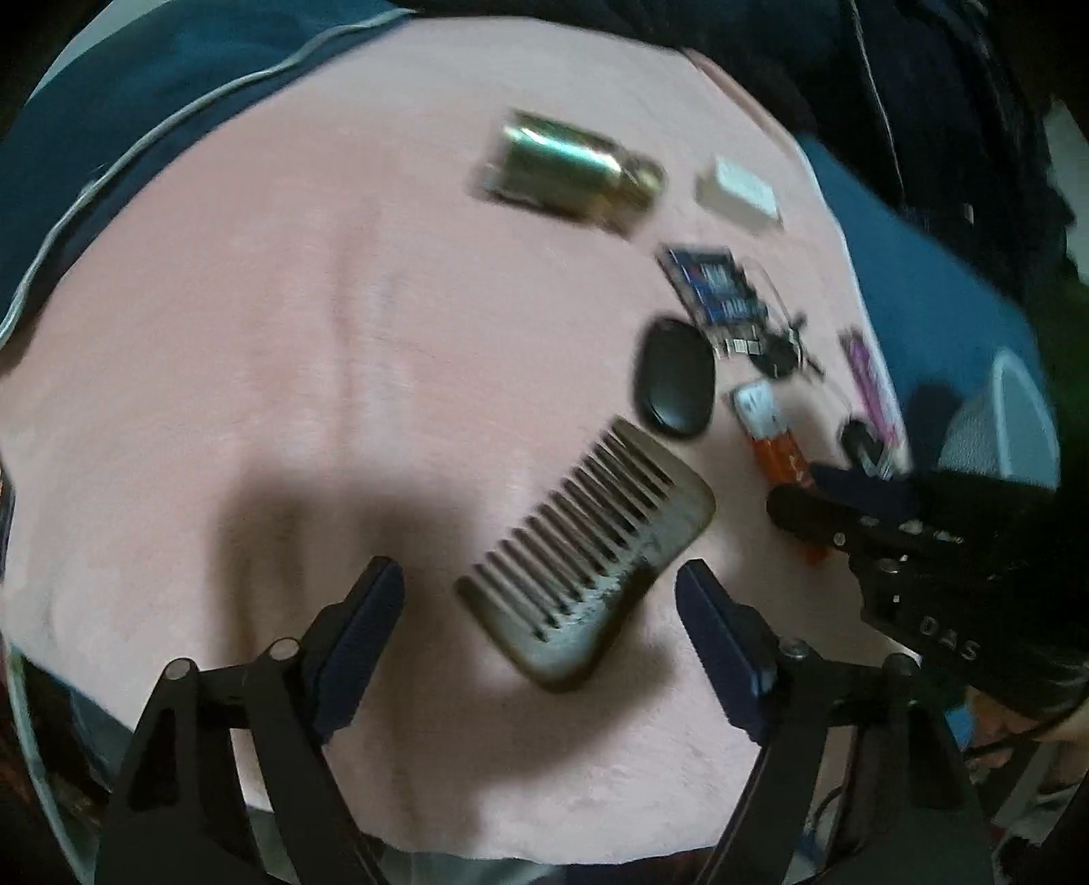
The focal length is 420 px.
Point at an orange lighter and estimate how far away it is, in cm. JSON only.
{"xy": [776, 443], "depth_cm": 15.7}
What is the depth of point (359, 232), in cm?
15.3
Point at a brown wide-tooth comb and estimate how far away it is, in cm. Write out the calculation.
Pixel: (592, 544)
Endpoints: (537, 504), (637, 600)
Span in the image = sqrt((637 - 537)^2 + (600 - 504)^2) = 139 px
Physical span: about 4.7 cm
Depth = focal length * physical span / span in the image = 420 * 4.7 / 139 = 14.2 cm
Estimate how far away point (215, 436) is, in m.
0.116
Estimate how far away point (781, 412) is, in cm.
17.1
